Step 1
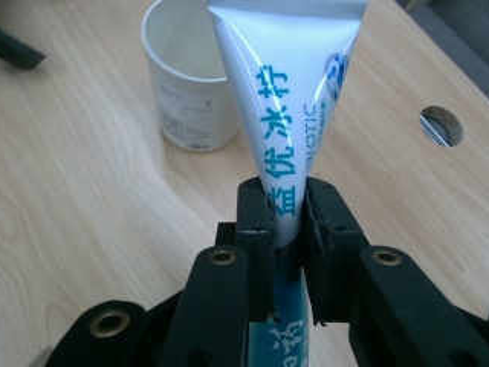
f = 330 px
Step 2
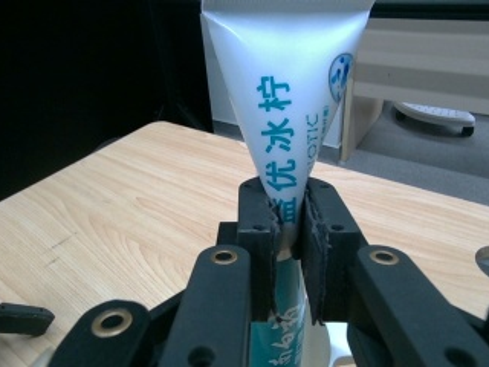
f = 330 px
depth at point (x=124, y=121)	58.8 inches.
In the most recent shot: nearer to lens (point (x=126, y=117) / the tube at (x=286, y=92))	The tube at (x=286, y=92).
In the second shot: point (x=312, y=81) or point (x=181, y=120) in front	Point (x=312, y=81).
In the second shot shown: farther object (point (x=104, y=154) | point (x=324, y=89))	Point (x=104, y=154).
